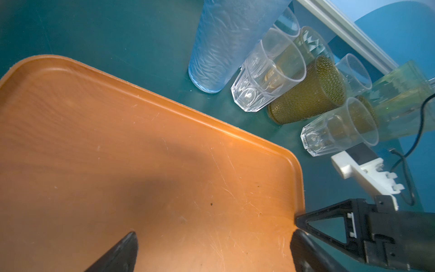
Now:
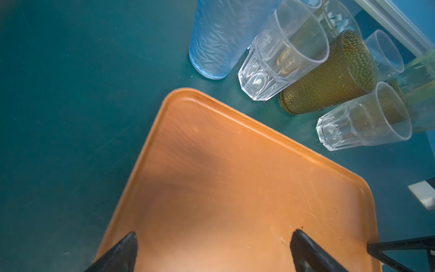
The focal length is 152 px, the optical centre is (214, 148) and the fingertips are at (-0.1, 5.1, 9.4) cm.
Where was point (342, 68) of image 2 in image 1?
[317, 86]
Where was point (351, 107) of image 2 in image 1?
[329, 118]
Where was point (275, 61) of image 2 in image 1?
[263, 78]
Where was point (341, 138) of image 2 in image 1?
[323, 145]
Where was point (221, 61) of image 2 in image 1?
[217, 78]
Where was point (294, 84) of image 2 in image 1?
[279, 98]
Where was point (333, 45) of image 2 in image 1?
[309, 67]
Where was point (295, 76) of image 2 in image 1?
[280, 91]
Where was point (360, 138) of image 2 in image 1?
[337, 144]
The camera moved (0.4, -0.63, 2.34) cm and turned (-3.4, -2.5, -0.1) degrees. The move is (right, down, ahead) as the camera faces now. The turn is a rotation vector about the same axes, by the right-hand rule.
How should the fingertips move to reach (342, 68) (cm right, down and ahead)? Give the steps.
Match in image 1: (317, 86)
Lens distortion: small
Corrected for the turn = (317, 86) rotated by (3.4, 2.5, 0.1) degrees = (330, 73)
Disparity in x = 330 - 342 = -12 px
Pixels from centre = 330 - 214 = 116 px
Depth = (focal length · move right - pixels from centre · move ahead) / disparity = (152 · 0.4 - 116 · 2.34) / (-12) = (60.8 - 271.44) / (-12) = -210.64 / (-12) = 17.6 cm
Right of the camera ≈ 14.8 cm
Down from the camera ≈ -8.7 cm
From the fingertips = (right, down, depth) - fingertips = (14.8, -8.7, 17.6) - (-0.1, 5.1, 9.4) = (14.9, -13.8, 8.2) cm
Would closing now pinch that exact spot? no
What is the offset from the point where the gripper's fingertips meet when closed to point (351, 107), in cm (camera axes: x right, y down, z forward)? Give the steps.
Match in image 1: (329, 118)
Lens distortion: small
Corrected for the turn = (329, 118) rotated by (3.4, 2.5, 0.1) degrees = (342, 107)
Disparity in x = 342 - 351 = -9 px, too small to triangulate
Estimated depth ≈ 22.6 cm
Right of the camera ≈ 20.3 cm
Down from the camera ≈ -5.8 cm
From the fingertips = (right, down, depth) - fingertips = (20.3, -5.8, 22.6) - (-0.1, 5.1, 9.4) = (20.4, -10.9, 13.2) cm
Would closing now pinch that exact spot? no
